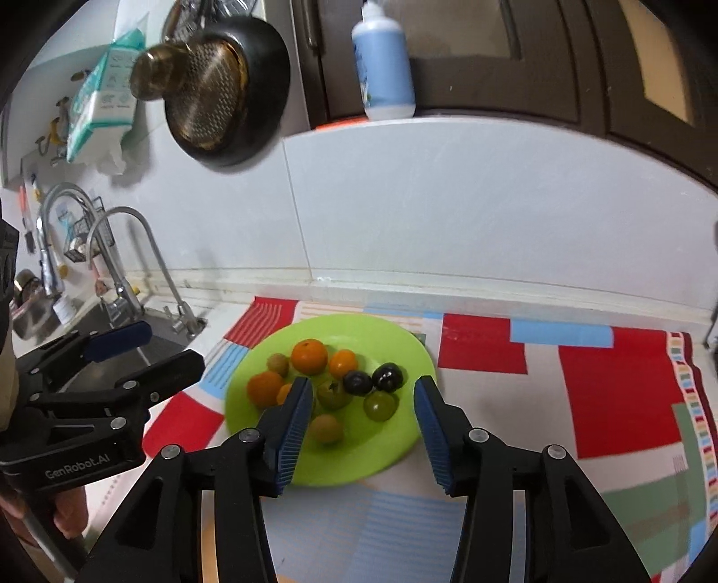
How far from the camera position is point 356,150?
0.264m

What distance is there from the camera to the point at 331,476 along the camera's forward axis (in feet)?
0.607

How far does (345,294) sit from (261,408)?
18.5 centimetres

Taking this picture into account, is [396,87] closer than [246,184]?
Yes

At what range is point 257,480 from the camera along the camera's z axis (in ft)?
0.206

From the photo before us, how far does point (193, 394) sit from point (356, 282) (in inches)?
10.06

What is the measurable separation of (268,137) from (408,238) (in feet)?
0.689

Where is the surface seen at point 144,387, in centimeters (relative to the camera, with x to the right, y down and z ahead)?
(-9.5, 3.4, 8.8)

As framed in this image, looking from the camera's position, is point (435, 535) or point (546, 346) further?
point (546, 346)

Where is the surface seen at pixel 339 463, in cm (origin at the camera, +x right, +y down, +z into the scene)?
(-1.9, 12.4, 19.7)

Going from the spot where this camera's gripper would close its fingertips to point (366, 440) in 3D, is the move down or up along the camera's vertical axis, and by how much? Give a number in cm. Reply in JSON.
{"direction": "down", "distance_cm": 7.5}

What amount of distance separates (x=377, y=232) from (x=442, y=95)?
0.196 meters

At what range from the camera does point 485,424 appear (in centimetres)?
21.9

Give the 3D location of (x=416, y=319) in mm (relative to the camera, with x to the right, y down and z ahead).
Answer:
(65, 14, 333)

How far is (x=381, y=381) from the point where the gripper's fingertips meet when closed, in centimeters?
12.5

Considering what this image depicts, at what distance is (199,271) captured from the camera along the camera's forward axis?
1.523ft

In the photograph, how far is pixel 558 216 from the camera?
0.763 ft

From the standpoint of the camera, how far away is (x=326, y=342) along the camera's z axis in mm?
323

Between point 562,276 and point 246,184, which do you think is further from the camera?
point 246,184

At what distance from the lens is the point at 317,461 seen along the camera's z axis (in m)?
0.201

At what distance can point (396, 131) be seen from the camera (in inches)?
9.43

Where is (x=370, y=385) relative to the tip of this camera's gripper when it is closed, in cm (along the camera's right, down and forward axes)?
(0.6, 3.3, 11.7)

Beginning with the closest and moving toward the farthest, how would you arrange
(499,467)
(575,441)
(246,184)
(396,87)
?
(499,467)
(575,441)
(396,87)
(246,184)

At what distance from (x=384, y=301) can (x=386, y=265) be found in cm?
4.6

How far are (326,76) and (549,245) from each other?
350mm

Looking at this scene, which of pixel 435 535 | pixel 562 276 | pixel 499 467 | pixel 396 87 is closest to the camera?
pixel 499 467

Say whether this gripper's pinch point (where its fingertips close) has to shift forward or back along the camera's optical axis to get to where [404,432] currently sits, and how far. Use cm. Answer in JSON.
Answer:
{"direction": "forward", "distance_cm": 8.2}
